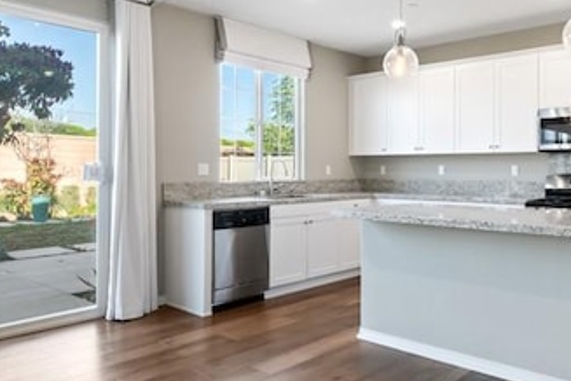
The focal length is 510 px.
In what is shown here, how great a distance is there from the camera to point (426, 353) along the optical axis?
3238 mm

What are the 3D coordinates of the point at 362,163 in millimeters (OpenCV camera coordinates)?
(1064, -364, 6779)

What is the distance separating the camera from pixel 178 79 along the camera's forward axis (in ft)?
16.1

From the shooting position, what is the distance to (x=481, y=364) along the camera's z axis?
296 cm

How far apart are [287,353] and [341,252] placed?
2248 millimetres

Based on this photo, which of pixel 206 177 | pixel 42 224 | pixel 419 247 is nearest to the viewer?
pixel 419 247

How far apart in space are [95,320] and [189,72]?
7.73 ft

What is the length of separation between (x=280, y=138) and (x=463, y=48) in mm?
2379

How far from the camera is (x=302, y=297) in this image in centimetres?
498

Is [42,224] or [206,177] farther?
[206,177]

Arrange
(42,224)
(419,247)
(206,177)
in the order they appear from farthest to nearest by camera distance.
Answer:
(206,177) → (42,224) → (419,247)

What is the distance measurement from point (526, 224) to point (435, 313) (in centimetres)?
102

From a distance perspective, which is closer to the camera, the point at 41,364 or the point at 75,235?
the point at 41,364

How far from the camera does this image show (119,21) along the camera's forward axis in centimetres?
445

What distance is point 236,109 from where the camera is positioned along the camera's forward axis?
5.47 meters

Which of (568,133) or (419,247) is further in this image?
(568,133)

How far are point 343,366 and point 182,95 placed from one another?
9.77 feet

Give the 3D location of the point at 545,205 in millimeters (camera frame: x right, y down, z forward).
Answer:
(2382, 138, 4372)

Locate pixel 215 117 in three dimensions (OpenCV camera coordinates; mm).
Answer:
(-666, -724, 5211)

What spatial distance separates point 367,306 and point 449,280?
724 mm

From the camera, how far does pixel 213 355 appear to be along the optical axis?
3.48m

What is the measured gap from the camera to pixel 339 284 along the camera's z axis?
551 cm

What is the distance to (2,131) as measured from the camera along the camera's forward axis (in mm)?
4086
